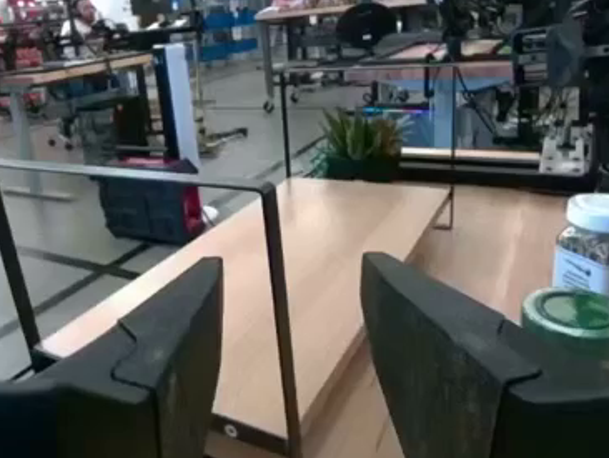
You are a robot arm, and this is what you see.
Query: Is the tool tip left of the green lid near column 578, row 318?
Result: Yes.
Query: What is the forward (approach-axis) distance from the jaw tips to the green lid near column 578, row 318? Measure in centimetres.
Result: 15.6
